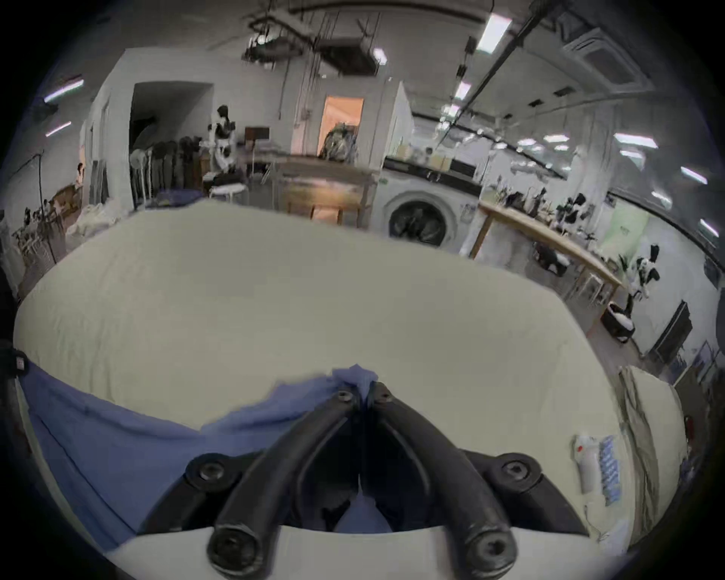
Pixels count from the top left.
By what amount is the spot at pixel (450, 202) deeper than the spot at pixel (330, 342), in cm? Answer: About 73.4 centimeters.
By what amount is the spot at pixel (392, 141) deeper than the spot at pixel (363, 202), in cm? Answer: About 400.4 centimeters.
By what amount is the spot at pixel (199, 177) deeper than the spot at pixel (403, 201), in cm? Answer: About 211.7 centimeters.
